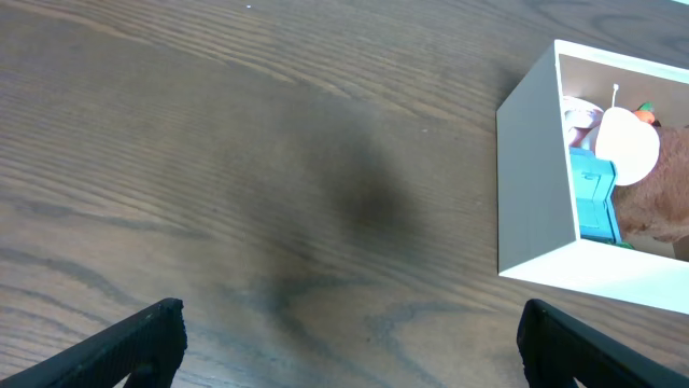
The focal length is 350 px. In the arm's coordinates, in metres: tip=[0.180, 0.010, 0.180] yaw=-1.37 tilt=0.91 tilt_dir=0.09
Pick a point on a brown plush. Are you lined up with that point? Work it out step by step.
Brown plush: at (651, 203)
Spot straight below the gripper: (310, 345)
Offset right in the image ≈ 0.281 m
Offset up in the image ≈ 0.110 m
Image right, in the arm's axes = (cos(yaw), sin(yaw)) = (cos(-1.37), sin(-1.37)) = (0.199, -0.980)
Image up, in the arm's axes = (-sin(yaw), cos(yaw)) = (0.980, 0.199)
Move = offset right * image right + offset up * image up = 0.281 * (0.199, -0.980) + 0.110 * (0.980, 0.199) = (0.164, -0.253) m
Goal = tip + move = (0.180, 0.010) + (0.164, -0.253) = (0.344, -0.243) m
Length of the move = sqrt(0.164^2 + (-0.253)^2) = 0.302 m
Lined up (within 0.02 m)? 0.302 >= 0.02, so no
